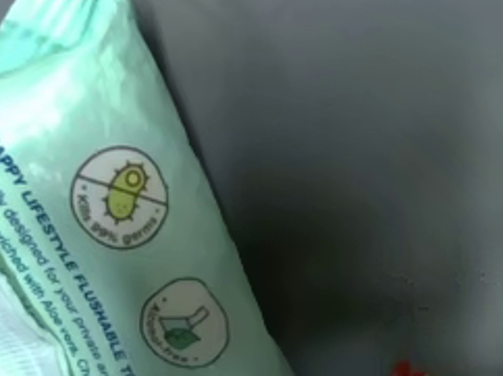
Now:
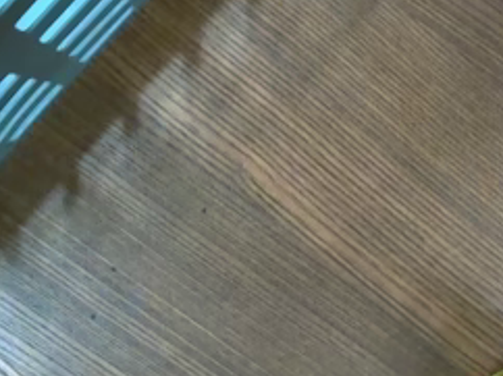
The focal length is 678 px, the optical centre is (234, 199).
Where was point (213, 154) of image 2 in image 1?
out of view
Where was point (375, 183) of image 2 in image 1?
out of view
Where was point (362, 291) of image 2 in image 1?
out of view
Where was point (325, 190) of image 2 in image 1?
out of view
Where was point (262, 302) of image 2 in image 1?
out of view
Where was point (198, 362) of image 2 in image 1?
out of view
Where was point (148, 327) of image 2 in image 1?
out of view
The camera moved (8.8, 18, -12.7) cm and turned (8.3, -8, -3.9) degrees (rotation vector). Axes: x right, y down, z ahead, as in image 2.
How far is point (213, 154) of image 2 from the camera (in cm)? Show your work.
Same point in image 1: out of view, so can't triangulate
Depth by eye ≈ 28.3 cm
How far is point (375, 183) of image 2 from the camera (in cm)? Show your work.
Same point in image 1: out of view, so can't triangulate
Depth by eye ≈ 28.4 cm
